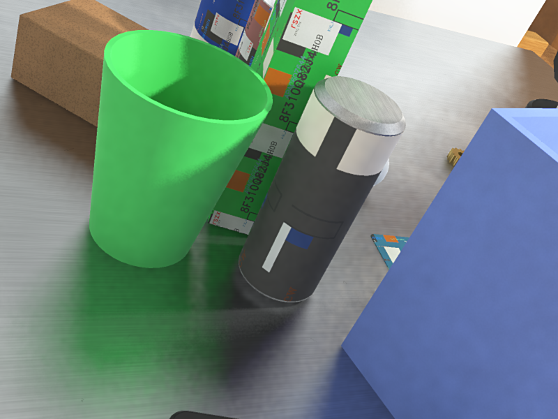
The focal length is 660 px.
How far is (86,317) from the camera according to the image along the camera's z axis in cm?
34.2

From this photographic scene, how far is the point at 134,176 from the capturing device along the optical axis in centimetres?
33.9

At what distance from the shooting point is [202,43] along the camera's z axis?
14.96 inches

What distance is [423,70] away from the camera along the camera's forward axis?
32.87 inches

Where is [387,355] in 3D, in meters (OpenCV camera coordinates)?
(0.060, 0.081, 0.365)

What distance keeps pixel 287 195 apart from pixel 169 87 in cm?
9.9

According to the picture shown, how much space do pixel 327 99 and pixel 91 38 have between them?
216 mm

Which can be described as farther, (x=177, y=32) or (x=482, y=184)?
(x=177, y=32)

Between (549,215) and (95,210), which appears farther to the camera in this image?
(95,210)

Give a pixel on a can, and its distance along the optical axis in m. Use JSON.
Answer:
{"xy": [319, 186], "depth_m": 0.350}

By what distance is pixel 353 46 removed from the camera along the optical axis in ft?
2.652

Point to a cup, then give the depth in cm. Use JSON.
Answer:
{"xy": [165, 146], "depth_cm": 32.2}

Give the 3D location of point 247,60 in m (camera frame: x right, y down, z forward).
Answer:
(-0.023, -0.109, 0.481)

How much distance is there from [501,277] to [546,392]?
0.054 m

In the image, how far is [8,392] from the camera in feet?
0.966

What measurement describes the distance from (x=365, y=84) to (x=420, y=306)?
0.408 ft

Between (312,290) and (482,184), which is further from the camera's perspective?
(312,290)

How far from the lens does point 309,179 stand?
351 mm

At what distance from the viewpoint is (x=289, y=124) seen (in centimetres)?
39.3
